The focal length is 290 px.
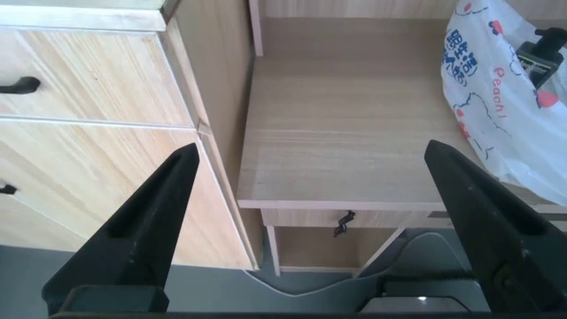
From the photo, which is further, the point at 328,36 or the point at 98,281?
the point at 328,36

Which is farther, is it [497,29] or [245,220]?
[245,220]

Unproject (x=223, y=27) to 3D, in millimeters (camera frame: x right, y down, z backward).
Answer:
(-80, -189, -401)

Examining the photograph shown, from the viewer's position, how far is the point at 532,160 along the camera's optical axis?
0.398 metres

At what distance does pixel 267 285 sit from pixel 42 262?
34.61 inches

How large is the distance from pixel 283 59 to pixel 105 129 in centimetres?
35.4

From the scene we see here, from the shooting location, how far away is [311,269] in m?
0.985

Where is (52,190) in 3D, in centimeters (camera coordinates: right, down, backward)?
(-44.5, 5.0, -56.8)

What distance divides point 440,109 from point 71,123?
0.568 metres

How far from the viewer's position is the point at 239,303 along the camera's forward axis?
978 mm

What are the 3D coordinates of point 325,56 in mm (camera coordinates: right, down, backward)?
(88, -220, -594)

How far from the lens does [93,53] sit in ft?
0.888

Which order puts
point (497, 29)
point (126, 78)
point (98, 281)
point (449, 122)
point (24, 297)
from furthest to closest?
1. point (24, 297)
2. point (449, 122)
3. point (497, 29)
4. point (126, 78)
5. point (98, 281)

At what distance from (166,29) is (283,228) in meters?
0.822

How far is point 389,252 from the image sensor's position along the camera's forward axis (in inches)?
42.06

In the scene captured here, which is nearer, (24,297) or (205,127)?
(205,127)

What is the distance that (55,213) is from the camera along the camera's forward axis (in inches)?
27.09

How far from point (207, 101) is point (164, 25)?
124 millimetres

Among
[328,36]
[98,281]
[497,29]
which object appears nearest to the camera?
[98,281]

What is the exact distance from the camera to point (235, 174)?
1.679 feet

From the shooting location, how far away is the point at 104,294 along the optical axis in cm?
6.6

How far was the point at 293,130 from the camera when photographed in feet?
1.598

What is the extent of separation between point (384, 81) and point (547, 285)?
0.538 metres
